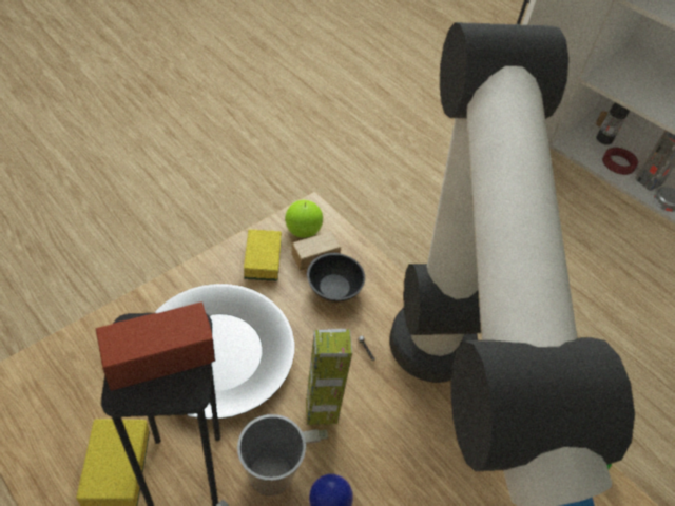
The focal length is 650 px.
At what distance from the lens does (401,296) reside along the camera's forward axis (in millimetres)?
1060

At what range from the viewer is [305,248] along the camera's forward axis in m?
1.064

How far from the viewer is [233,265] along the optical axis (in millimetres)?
1069

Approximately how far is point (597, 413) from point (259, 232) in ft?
2.301

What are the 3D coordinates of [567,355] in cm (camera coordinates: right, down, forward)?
(17.4, 7.8, 49.4)

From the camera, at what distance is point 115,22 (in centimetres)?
252.5

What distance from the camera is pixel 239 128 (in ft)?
7.226

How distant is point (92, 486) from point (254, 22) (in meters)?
2.183

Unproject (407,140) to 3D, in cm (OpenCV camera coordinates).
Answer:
(24.1, -38.6, 224.0)

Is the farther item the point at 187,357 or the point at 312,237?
the point at 312,237

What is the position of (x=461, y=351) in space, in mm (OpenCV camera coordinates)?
(101, 80, 532)

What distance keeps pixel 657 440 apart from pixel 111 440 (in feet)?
4.427

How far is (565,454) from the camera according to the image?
475mm

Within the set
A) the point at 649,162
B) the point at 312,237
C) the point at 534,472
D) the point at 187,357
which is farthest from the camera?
the point at 649,162

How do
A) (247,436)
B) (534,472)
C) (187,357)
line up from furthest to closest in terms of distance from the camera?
(247,436), (187,357), (534,472)

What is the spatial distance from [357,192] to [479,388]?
159.7cm

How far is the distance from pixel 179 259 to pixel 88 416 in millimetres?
971

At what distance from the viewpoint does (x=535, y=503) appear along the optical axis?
48.1 centimetres

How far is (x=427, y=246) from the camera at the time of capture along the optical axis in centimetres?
194.4

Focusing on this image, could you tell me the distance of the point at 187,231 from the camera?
1.896 m

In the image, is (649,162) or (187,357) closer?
(187,357)

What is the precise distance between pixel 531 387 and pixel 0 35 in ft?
8.347
